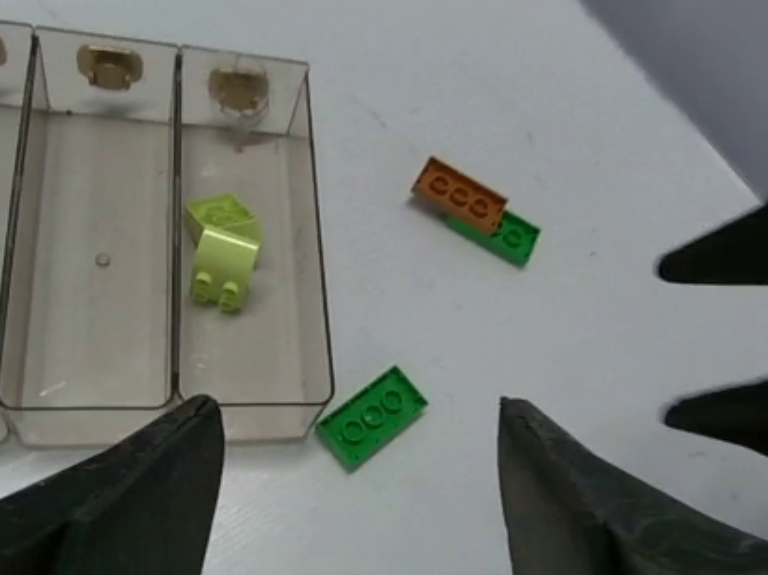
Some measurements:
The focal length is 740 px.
Would taping a card over the left half of the image leave the bright green lego at (225, 258) mostly uncovered?
Answer: no
Moving leftward in the image from the bright green lego at (225, 258), is the gripper heading toward or away from the orange lego at (441, 185)?
Answer: away from
